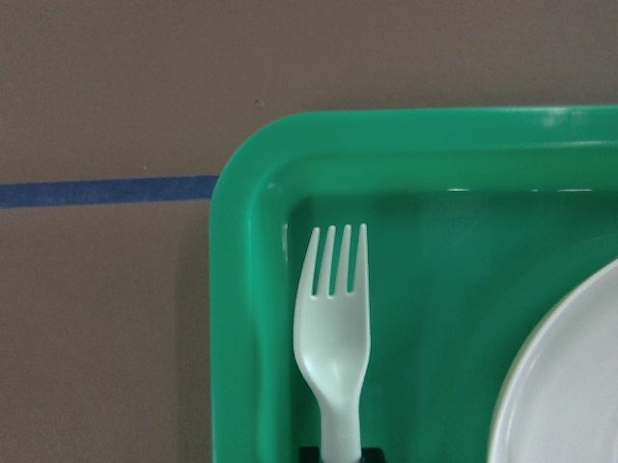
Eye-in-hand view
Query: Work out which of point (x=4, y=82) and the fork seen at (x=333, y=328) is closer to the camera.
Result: The fork seen at (x=333, y=328).
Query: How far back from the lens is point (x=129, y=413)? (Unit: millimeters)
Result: About 180 millimeters.
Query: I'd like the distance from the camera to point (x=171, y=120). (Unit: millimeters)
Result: About 183 millimeters.
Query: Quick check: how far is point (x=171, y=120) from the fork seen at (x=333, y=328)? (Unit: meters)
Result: About 0.107 meters.
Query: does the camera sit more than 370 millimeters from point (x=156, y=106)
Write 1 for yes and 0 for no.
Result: 0
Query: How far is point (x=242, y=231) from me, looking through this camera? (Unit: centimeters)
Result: About 14.7 centimeters.
